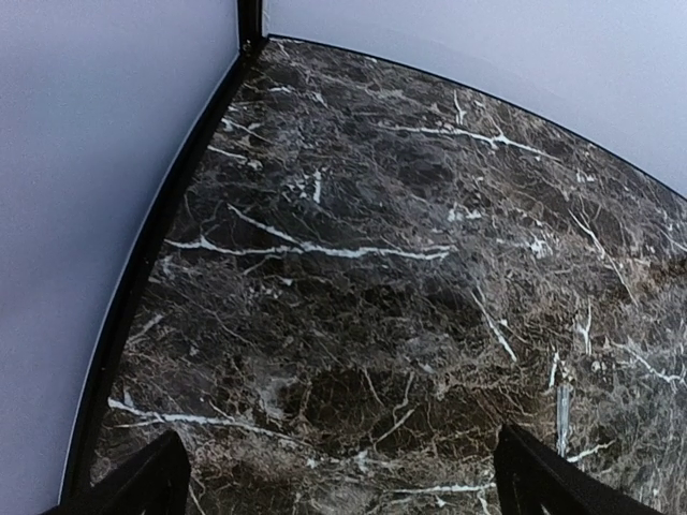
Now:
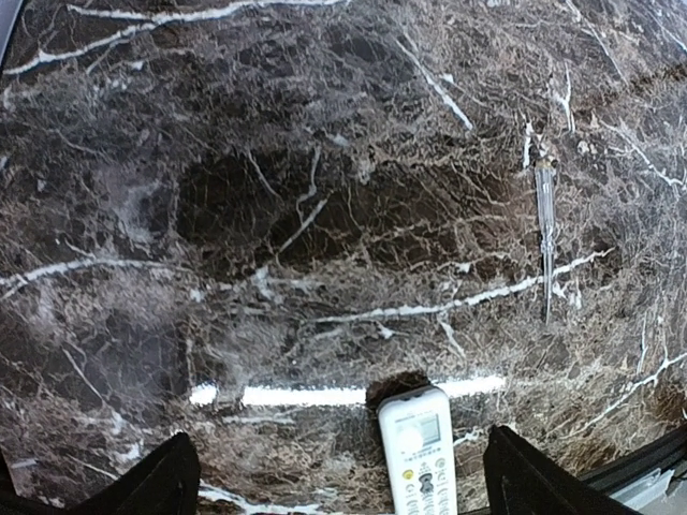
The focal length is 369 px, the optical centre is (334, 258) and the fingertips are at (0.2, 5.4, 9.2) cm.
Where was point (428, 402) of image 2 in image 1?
out of view
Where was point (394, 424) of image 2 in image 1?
out of view
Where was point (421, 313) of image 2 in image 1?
[466, 491]
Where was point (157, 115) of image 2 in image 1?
[300, 327]
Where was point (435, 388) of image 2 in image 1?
out of view
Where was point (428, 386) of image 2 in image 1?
out of view
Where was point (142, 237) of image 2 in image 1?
[277, 415]
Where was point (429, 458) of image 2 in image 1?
out of view
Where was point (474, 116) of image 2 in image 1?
[519, 351]
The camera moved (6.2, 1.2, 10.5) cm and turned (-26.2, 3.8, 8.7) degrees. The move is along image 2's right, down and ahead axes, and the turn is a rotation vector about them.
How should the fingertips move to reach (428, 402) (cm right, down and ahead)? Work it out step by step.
In image 1: out of view, so can't triangulate
Depth ≈ 22.3 cm
Right of the camera ≈ 6.1 cm
Down from the camera ≈ 9.4 cm
Offset = (right, down, depth) − fingertips = (6.1, 9.4, 22.3) − (0.2, 5.4, 9.2) = (5.9, 4.0, 13.1) cm
If I closed now, would that point be between the fingertips? no
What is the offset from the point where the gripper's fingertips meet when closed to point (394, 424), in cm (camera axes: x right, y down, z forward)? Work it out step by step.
In image 1: out of view, so can't triangulate
Depth ≈ 21.9 cm
Right of the camera ≈ 3.8 cm
Down from the camera ≈ 10.7 cm
Offset = (right, down, depth) − fingertips = (3.8, 10.7, 21.9) − (0.2, 5.4, 9.2) = (3.6, 5.3, 12.7) cm
If I closed now, would that point be between the fingertips? no
